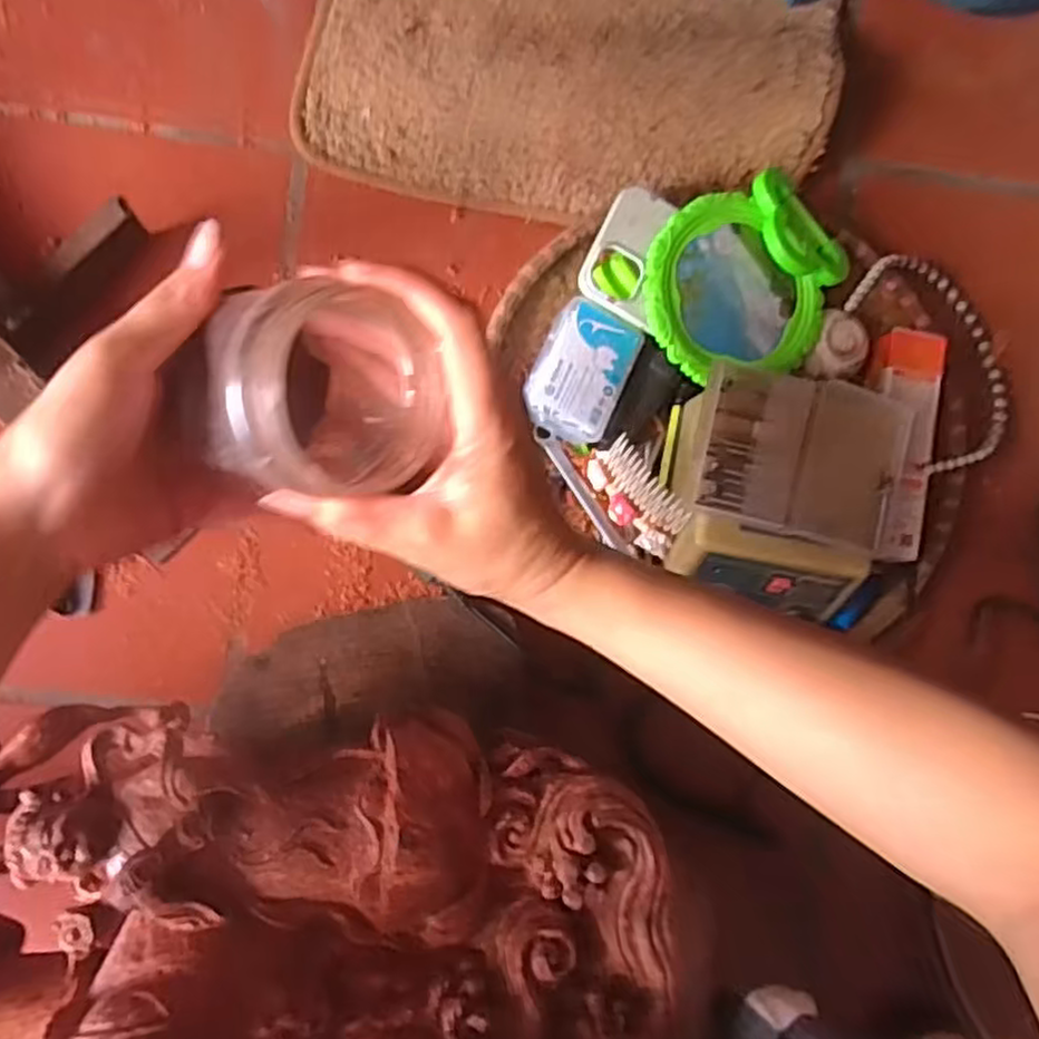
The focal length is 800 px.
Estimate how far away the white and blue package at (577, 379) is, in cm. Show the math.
Edge pixels: (607, 309), (550, 439)
Physical size ≈ 9.7 cm
Size in the image = √((607 - 550)² + (439 - 309)²) = 142 px
Depth = focal length × physical size / size in the image = 800 × 9.7 / 142 = 54.6 cm
